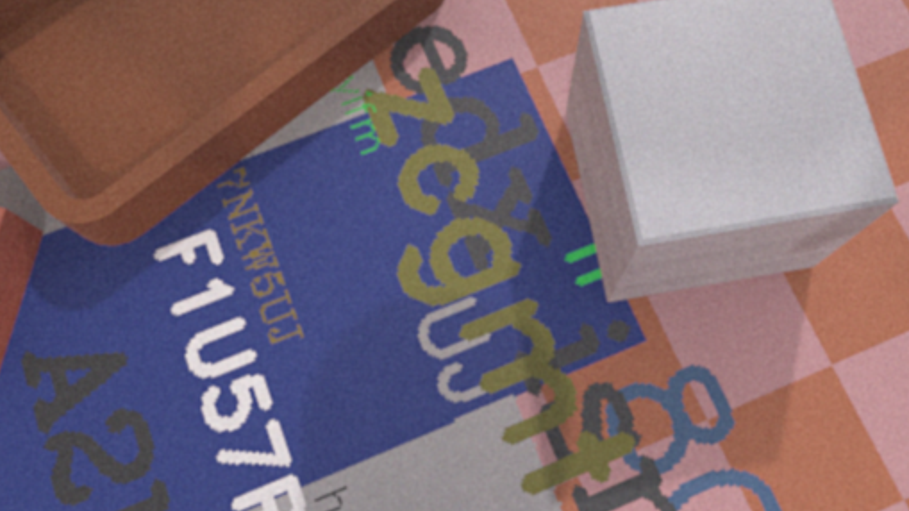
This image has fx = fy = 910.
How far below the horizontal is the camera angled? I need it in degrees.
75 deg.
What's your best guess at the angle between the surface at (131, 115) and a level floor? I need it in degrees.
0 deg.
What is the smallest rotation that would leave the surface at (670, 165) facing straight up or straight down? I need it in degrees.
0 deg.
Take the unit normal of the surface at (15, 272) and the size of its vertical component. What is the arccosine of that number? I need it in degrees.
90 deg.
